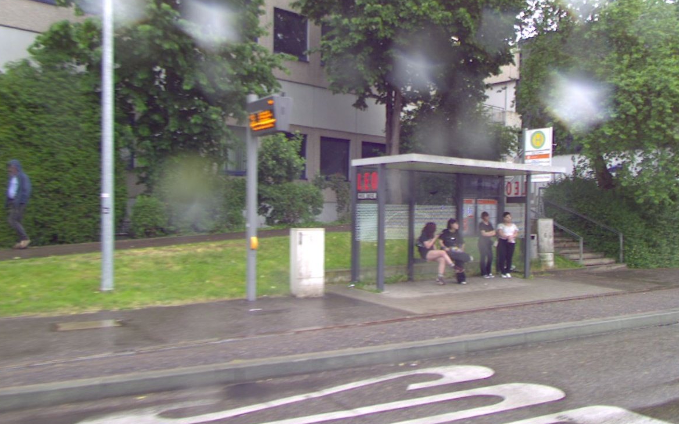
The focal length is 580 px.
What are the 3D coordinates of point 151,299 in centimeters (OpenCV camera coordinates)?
(-293, 131, 897)

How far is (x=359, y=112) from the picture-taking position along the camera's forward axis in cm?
2562

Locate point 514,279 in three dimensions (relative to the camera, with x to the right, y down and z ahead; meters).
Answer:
(3.92, 1.45, 12.88)

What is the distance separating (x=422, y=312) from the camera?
874 cm

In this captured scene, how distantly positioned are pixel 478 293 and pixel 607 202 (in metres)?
9.37

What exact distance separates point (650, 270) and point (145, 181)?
45.1 feet

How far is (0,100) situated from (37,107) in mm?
748

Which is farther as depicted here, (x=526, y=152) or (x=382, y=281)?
(x=526, y=152)

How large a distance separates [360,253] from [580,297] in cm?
417

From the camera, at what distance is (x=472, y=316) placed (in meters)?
8.18

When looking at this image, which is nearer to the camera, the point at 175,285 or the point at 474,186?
the point at 175,285

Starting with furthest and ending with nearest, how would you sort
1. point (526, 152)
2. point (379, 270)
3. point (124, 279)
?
point (526, 152) > point (379, 270) > point (124, 279)

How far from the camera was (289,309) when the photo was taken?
8.51 meters

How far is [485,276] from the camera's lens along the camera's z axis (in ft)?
43.4

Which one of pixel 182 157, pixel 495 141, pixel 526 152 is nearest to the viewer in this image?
pixel 526 152

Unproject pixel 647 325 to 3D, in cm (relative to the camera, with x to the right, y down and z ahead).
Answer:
(453, 161, 845)

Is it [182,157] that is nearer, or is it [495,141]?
[182,157]

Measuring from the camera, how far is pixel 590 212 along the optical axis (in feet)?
59.3

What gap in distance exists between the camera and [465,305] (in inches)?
376

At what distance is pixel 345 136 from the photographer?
25.1 m

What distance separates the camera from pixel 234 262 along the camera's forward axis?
1160 cm

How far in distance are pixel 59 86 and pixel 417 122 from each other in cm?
1309

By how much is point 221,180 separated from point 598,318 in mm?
11452
